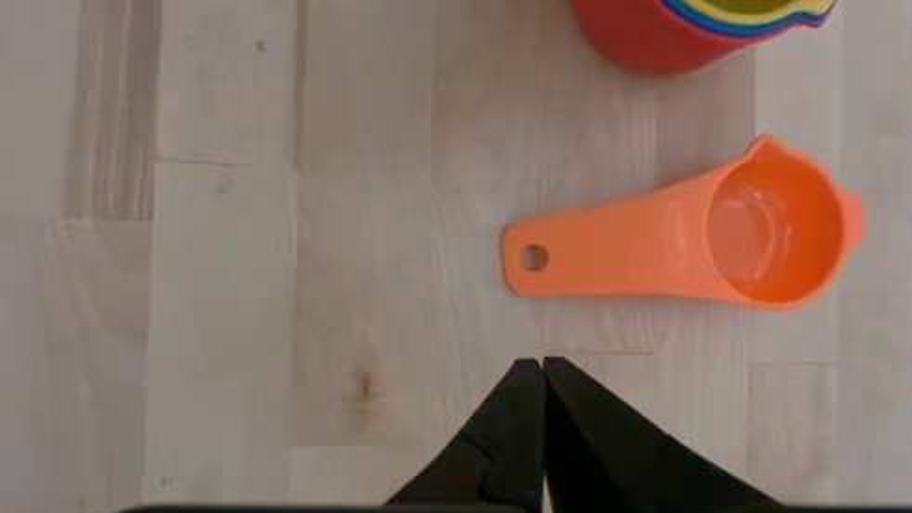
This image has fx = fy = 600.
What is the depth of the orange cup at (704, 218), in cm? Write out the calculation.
Physical size ≈ 11.9 cm
Opposite edges: (557, 212), (865, 226)
Size in the image = √((865 − 557)² + (226 − 212)²) = 308 px
Distance = focal length × physical size / size in the image = 600 × 11.9 / 308 = 23.2 cm
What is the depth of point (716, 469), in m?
0.07
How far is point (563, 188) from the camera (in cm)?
23.5
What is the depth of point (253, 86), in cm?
20.8
